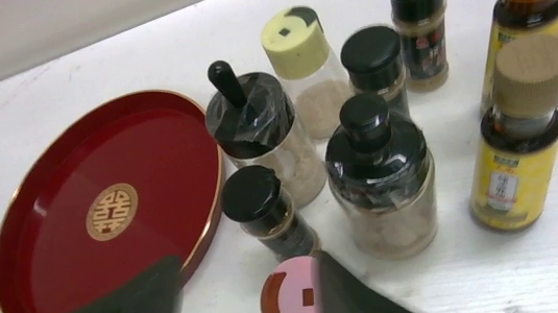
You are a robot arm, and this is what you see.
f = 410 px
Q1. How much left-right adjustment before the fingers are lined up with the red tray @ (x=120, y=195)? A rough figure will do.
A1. About 6 inches to the left.

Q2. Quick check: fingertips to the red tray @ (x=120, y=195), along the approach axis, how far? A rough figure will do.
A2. Around 9 inches to go.

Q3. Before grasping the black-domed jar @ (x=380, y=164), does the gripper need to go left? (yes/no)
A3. No

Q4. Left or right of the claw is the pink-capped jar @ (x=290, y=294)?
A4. Going by the photo, right.

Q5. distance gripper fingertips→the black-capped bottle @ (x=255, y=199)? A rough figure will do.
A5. 4 inches away.

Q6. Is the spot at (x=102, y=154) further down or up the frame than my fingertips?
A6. The spot at (x=102, y=154) is further up in the frame.

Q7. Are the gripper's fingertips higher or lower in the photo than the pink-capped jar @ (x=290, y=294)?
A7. In the photo, the gripper's fingertips appear higher than the pink-capped jar @ (x=290, y=294).

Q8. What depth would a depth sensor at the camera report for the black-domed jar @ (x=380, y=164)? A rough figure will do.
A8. 9 inches from the camera.

